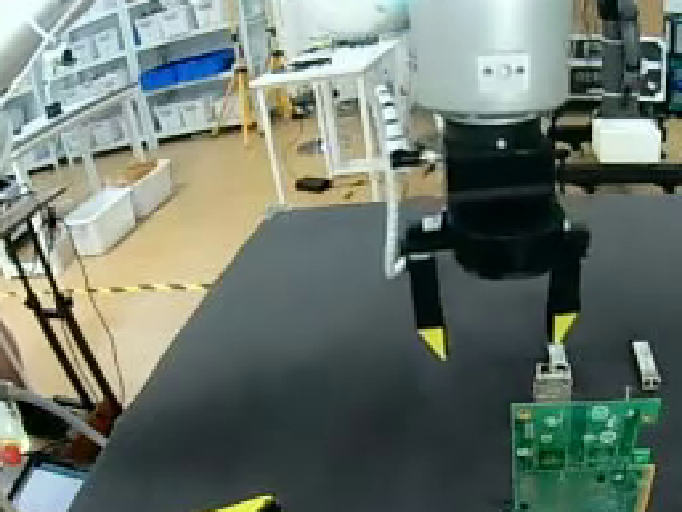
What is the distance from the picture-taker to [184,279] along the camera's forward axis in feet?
7.743

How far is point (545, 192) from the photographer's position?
0.322 meters

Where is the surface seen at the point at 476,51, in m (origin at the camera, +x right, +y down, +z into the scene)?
(0.067, -0.112, 0.285)

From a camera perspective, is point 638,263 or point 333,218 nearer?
point 638,263

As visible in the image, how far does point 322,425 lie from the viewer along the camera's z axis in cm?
44.0

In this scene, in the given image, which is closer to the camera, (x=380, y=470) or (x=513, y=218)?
(x=513, y=218)

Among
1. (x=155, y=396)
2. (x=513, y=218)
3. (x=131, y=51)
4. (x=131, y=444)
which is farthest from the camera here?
(x=131, y=51)

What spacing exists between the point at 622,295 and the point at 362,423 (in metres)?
0.282

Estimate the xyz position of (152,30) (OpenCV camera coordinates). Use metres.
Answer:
(-1.575, -1.744, 4.002)

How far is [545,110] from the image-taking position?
29.9cm

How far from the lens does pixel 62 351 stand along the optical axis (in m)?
1.595

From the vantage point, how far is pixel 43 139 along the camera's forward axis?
2694 mm

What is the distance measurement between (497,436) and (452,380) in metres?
0.074

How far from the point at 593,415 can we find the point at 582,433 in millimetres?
12

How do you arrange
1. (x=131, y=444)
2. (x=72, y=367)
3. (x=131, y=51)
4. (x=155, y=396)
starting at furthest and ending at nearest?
(x=131, y=51) → (x=72, y=367) → (x=155, y=396) → (x=131, y=444)

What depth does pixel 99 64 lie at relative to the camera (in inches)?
169.60

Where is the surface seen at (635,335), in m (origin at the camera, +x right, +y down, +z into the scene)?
(0.257, 0.069, 0.442)

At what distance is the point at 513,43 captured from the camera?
0.277 metres

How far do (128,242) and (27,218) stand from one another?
1625 mm

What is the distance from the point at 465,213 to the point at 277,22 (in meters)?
3.735

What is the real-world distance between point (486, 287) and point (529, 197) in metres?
0.247

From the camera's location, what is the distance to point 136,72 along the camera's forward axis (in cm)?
420.7
